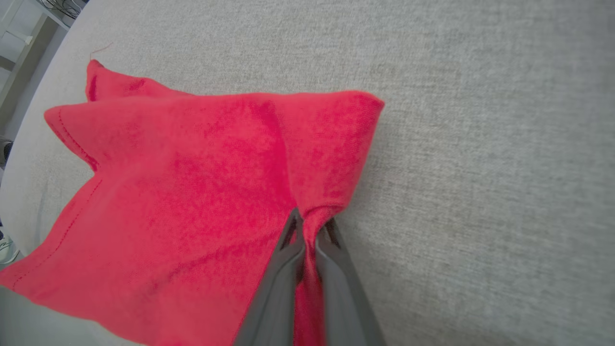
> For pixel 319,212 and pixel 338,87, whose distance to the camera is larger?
Pixel 338,87
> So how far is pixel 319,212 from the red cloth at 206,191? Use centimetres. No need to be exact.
7 cm
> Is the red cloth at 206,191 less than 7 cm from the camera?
No
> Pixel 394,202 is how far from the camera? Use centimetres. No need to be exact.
10 cm
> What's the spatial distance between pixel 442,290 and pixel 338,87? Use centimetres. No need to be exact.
10 cm
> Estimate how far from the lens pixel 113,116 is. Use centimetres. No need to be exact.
14 cm
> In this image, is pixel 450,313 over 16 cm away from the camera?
No
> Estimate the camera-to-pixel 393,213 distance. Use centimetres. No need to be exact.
9 cm
